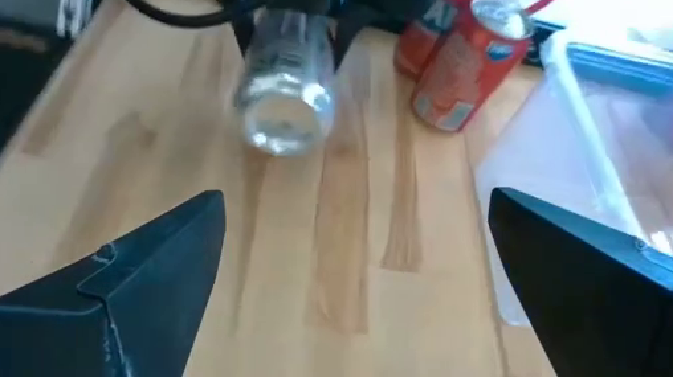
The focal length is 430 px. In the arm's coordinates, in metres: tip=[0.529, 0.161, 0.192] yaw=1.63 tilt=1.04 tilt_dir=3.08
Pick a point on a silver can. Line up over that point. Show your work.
Silver can: at (284, 94)
Spot straight below the gripper: (278, 368)
Gap right in the picture ~ -0.018 m
Gap up in the picture ~ 0.126 m
Picture right, in the arm's axes = (cos(yaw), sin(yaw)) = (cos(1.63), sin(1.63)) = (-0.059, 0.998)
Picture up, in the arm's axes = (-sin(yaw), cos(yaw)) = (-0.998, -0.059)
Move = gap right * picture right + gap up * picture up = -0.018 * (-0.059, 0.998) + 0.126 * (-0.998, -0.059) = (-0.125, -0.025) m
Goal = tip + move = (0.529, 0.161) + (-0.125, -0.025) = (0.404, 0.136) m
Length of the move = sqrt((-0.125)**2 + (-0.025)**2) = 0.127 m
Lined up before the move (within 0.02 m)? 0.127 >= 0.02, so no
